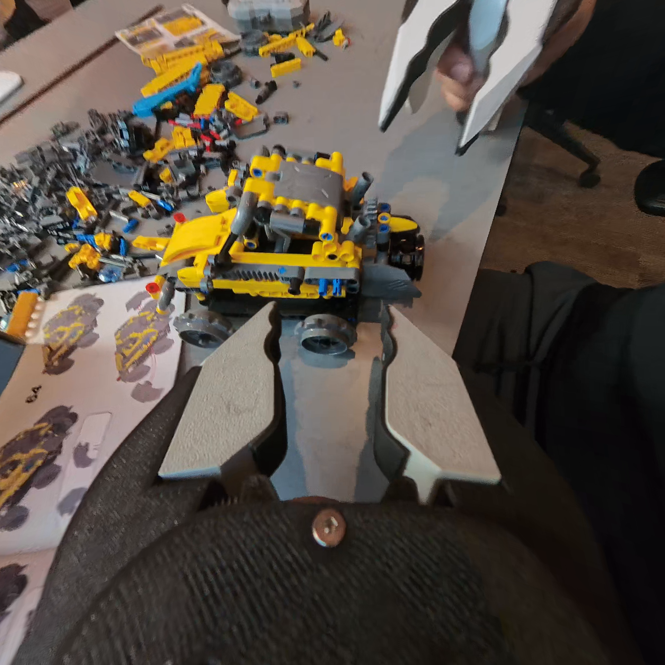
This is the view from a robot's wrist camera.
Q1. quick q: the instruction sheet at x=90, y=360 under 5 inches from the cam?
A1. No

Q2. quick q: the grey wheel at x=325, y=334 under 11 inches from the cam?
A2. Yes

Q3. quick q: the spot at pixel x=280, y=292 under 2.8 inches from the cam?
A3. No

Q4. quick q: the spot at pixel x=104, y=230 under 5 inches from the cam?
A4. No

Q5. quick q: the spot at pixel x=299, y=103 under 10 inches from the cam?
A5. No

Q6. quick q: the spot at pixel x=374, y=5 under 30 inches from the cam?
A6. Yes

